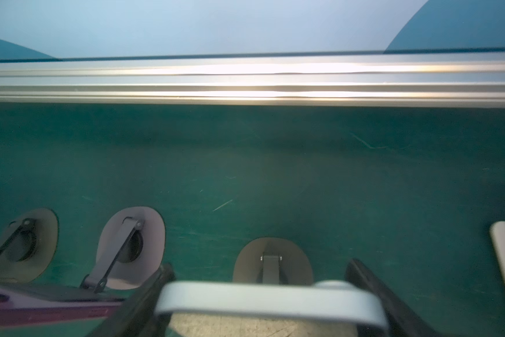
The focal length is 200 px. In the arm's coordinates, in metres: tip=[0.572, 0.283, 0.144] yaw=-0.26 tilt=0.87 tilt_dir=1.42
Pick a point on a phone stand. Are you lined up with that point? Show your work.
Phone stand: pixel (273, 259)
Going straight down, the gripper lands at: (254, 271)
Error right in the picture: about 0.005 m
Error up in the picture: about -0.001 m
Picture right, in the arm's axes = (cos(yaw), sin(yaw)) = (cos(-0.26), sin(-0.26)) = (0.966, -0.257)
Picture up, in the arm's axes = (-sin(yaw), cos(yaw)) = (0.257, 0.966)
Move = error right * picture right + error up * picture up = 0.005 * (0.966, -0.257) + (-0.001) * (0.257, 0.966) = (0.005, -0.002) m
Target = tip + move = (0.572, 0.283) + (0.005, -0.002) = (0.577, 0.281) m
Length of the move = sqrt(0.005^2 + (-0.002)^2) = 0.005 m
Lined up (within 0.02 m)? 0.005 < 0.02, so yes
